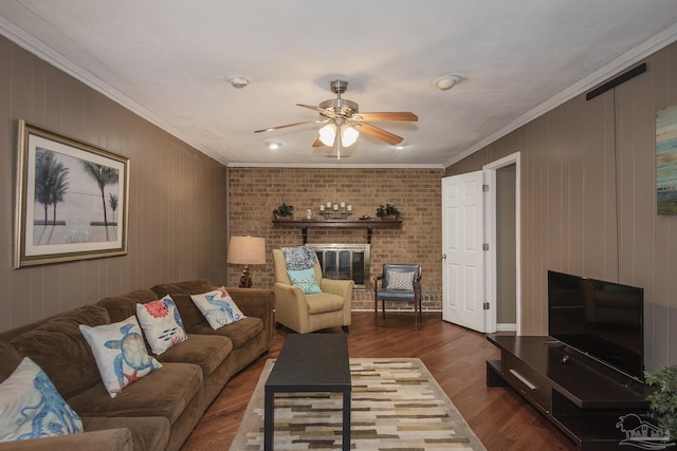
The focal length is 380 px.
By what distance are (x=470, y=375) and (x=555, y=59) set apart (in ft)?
8.67

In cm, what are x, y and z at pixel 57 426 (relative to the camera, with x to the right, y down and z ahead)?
(-113, 81, 151)

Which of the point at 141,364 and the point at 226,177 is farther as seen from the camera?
the point at 226,177

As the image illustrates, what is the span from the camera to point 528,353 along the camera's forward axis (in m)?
2.77

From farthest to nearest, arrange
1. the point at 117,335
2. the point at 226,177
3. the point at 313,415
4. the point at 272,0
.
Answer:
the point at 226,177 → the point at 313,415 → the point at 117,335 → the point at 272,0

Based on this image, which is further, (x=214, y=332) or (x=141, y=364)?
(x=214, y=332)

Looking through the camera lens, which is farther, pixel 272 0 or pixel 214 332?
pixel 214 332

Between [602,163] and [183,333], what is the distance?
3.38 meters

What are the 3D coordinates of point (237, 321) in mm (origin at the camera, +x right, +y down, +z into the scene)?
(-964, 919, 3586)

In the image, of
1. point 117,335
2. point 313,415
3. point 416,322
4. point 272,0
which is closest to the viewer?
point 272,0

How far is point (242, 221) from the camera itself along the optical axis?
20.4 feet

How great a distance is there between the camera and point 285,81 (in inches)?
111

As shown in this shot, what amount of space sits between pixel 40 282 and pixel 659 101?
3863 mm

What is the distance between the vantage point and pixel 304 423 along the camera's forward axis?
253 centimetres

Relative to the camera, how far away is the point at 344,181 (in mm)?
6316

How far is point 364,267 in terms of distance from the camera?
625 centimetres

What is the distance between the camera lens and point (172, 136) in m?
4.14

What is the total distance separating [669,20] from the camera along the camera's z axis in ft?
6.57

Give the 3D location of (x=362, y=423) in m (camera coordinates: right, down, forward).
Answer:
(0.16, 1.34, 2.54)

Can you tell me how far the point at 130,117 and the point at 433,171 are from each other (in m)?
4.61

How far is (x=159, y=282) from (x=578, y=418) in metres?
3.63

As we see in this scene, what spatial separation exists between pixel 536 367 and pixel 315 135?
129 inches

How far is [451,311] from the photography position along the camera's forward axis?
5367 millimetres
